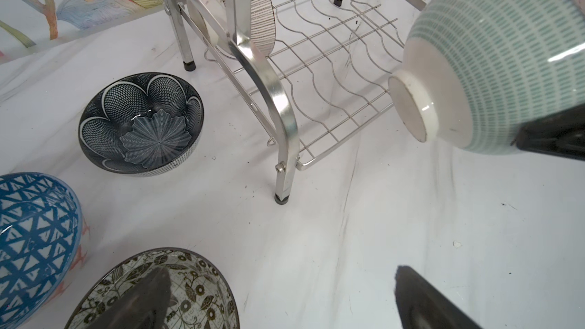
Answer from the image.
- what in-plane offset gets the end effector aligned with the dish rack at (x=319, y=81) in the wrist cam view
Round it.
- 6 cm right, 1 cm up
- left or right of the jaws: the black-and-white floral bowl at (x=142, y=119)
- left
- distance from fingertips to the blue lattice bowl at (x=18, y=214)? Round it.
- 27 cm
- How far does the TCP still need to travel forward to reach the level of the dish rack at (x=319, y=81)? Round it.
- 30 cm
